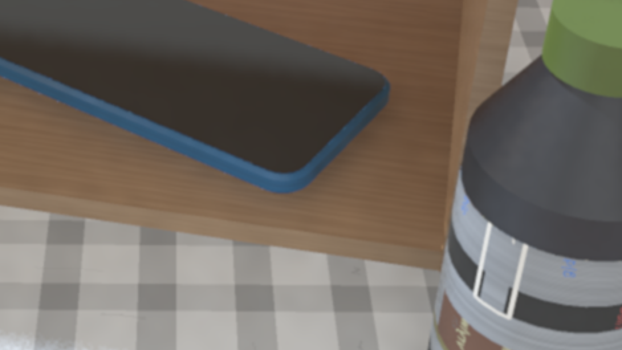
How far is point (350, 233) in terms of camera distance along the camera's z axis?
423 millimetres

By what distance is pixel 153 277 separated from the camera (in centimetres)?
41.1

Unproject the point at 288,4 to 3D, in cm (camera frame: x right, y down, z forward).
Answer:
(-0.9, -6.7, 52.9)

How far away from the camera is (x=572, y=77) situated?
309 mm

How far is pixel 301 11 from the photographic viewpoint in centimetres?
52.6

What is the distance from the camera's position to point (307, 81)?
47.3 cm

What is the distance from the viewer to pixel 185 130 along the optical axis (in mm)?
445

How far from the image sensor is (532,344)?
13.34 inches

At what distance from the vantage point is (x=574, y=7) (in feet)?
1.024

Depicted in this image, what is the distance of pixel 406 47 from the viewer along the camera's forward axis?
51.1 centimetres
